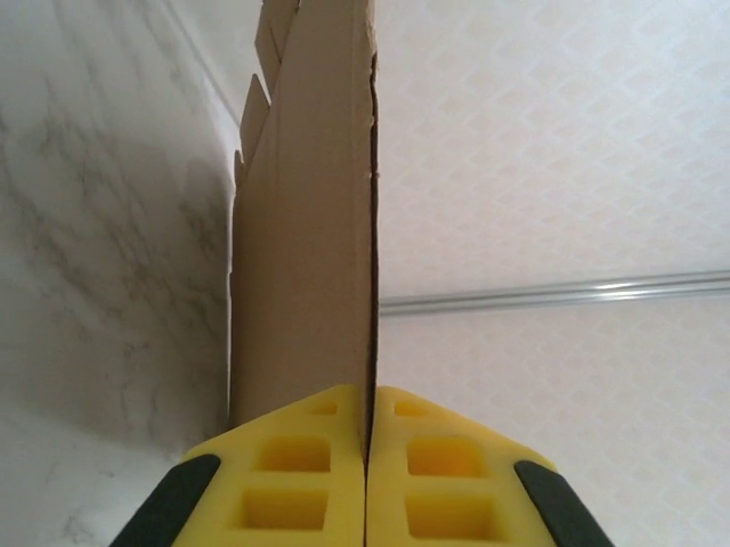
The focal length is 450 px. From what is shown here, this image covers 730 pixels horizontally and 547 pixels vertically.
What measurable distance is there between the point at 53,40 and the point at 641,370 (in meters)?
0.944

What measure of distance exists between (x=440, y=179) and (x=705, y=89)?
328 millimetres

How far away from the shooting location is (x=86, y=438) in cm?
30.3

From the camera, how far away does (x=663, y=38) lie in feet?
1.514

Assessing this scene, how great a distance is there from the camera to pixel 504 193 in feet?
2.242

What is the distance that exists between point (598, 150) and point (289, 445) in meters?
0.647

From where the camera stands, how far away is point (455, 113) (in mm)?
564

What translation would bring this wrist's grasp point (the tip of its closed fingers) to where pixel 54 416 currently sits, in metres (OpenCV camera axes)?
(-0.198, 0.063, 0.186)

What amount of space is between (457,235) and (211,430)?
1.691 feet

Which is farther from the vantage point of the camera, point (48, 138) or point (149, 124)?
point (149, 124)

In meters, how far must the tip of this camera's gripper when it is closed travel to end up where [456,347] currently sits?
0.862

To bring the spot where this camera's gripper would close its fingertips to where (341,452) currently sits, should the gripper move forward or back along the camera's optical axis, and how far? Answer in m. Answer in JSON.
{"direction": "back", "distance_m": 0.029}

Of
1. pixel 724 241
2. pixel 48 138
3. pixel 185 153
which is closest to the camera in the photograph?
pixel 48 138

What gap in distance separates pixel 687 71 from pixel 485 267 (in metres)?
0.451

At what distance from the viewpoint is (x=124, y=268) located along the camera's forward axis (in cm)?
35.4

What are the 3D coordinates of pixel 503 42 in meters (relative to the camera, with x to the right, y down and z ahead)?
(0.152, -0.249, 0.481)

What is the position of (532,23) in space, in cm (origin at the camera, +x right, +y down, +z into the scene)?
(17.6, -25.9, 46.1)

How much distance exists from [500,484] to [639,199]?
2.455 feet

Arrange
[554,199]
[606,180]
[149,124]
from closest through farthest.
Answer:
[149,124] < [606,180] < [554,199]

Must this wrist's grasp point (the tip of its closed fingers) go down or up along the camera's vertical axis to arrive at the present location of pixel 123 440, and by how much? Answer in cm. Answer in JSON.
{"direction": "down", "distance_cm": 9.8}

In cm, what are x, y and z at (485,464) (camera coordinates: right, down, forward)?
(1.7, 2.8, 6.4)

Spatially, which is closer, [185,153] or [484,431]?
[484,431]

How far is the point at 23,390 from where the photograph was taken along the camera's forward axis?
0.862 feet

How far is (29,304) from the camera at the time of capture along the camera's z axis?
27.2cm

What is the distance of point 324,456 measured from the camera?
0.071m

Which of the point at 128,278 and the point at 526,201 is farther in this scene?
the point at 526,201

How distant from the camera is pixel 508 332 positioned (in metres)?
0.914
